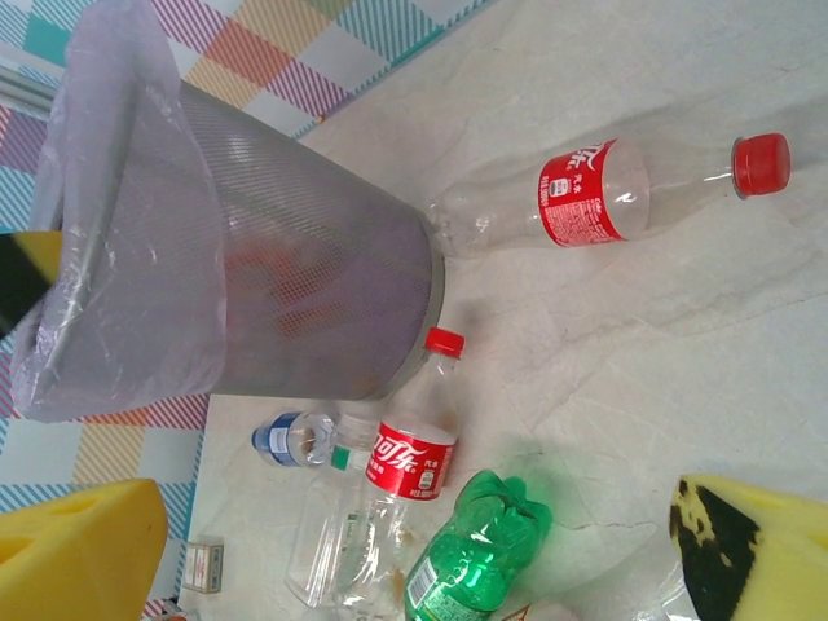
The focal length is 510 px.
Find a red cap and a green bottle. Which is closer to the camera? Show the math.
Red cap: at (760, 155), depth ≈ 25.1 cm
Green bottle: at (463, 575), depth ≈ 31.8 cm
Depths: 25.1 < 31.8
Closer: red cap
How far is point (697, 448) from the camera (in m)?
0.28
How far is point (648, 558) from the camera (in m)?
0.29
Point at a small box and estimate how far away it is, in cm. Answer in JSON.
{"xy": [205, 556], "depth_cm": 67.6}
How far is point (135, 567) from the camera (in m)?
0.08
